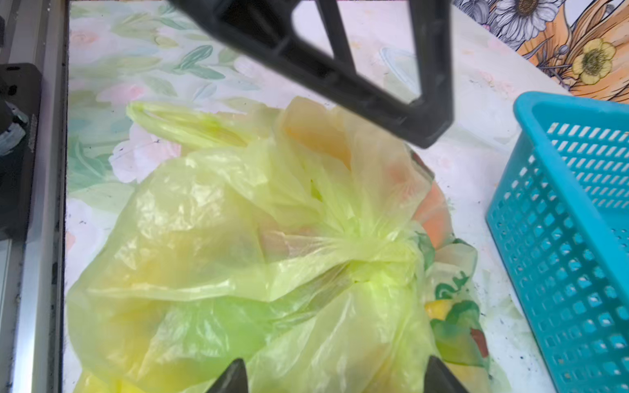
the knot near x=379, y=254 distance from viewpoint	0.124 meters
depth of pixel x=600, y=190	0.260 meters
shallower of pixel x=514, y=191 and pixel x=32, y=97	Pixel x=514, y=191
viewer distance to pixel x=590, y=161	0.238 meters
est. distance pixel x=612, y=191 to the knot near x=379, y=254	0.311 meters
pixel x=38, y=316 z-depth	0.186 meters
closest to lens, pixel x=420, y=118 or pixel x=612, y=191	Pixel x=420, y=118
